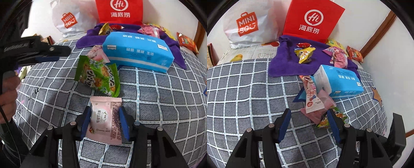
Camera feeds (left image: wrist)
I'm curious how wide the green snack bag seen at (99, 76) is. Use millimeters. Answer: 46 millimeters
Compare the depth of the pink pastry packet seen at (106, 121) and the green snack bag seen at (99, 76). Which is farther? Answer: the green snack bag
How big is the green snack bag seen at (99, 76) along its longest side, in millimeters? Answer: 79 millimeters
